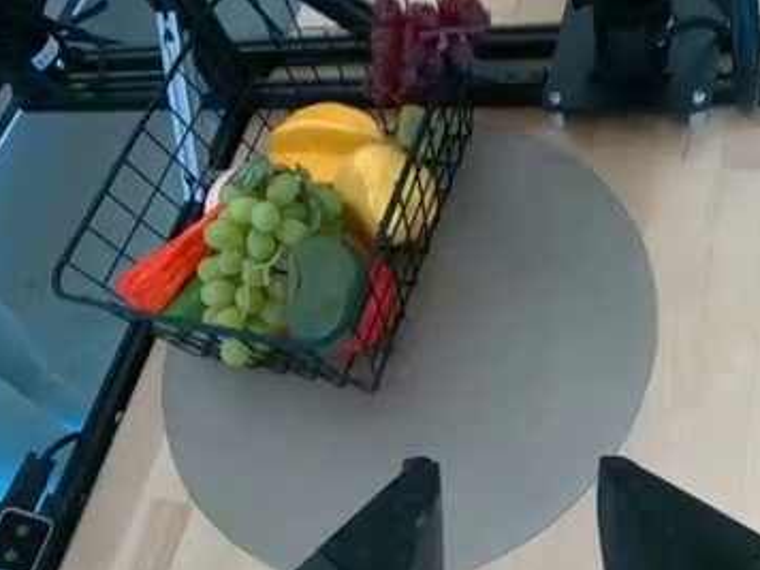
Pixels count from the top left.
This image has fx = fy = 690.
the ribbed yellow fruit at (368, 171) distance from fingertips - 414mm.
